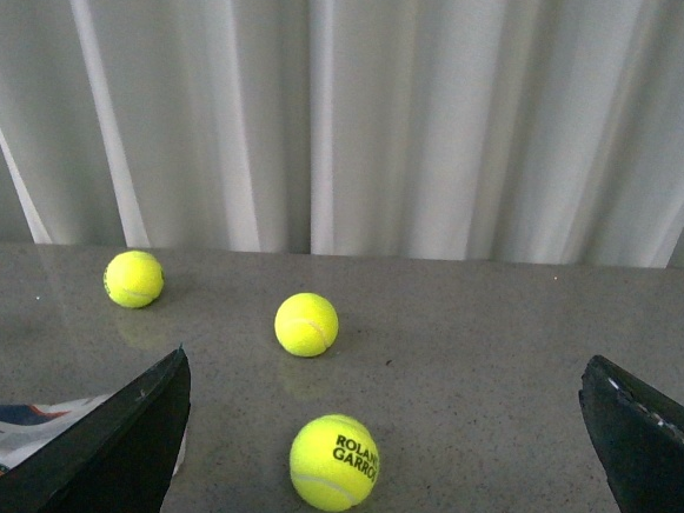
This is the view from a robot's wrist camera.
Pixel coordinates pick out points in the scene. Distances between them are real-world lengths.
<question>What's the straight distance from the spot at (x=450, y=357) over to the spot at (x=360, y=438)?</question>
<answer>approx. 20.0 centimeters</answer>
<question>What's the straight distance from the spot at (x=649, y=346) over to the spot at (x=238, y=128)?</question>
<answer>approx. 56.4 centimeters</answer>
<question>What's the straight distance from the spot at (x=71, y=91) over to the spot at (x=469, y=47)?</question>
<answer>approx. 52.0 centimeters</answer>
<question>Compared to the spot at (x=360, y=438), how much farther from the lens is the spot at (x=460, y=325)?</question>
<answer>approx. 21.9 centimeters</answer>
